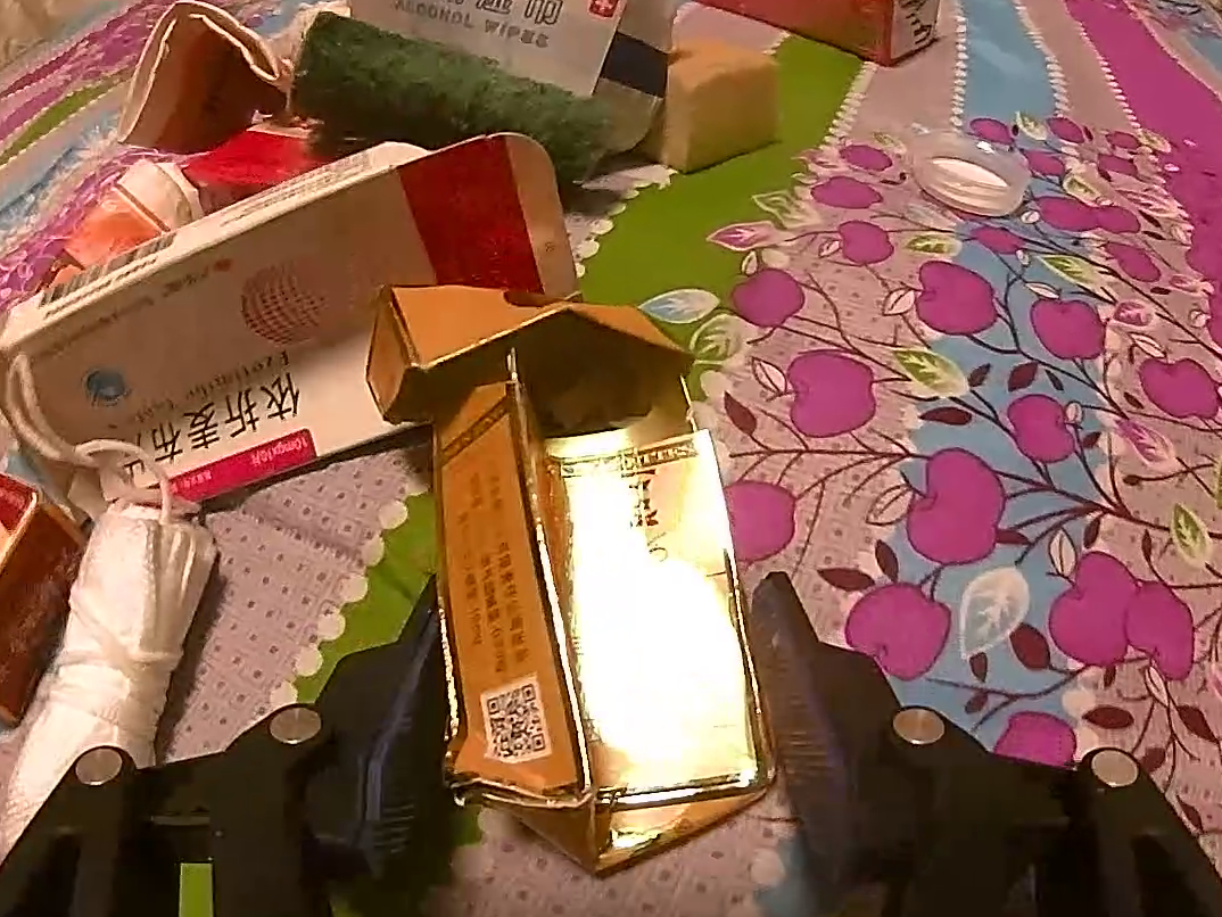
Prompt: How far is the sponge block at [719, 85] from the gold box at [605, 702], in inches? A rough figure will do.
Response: Approximately 7in.

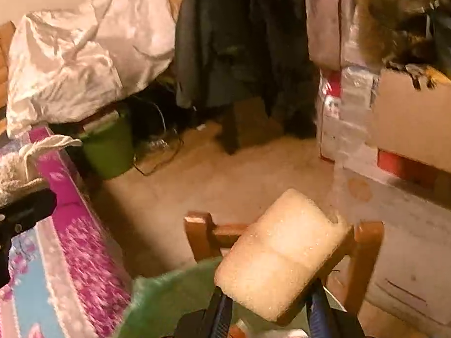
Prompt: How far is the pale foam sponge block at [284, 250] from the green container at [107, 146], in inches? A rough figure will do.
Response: Approximately 57in.

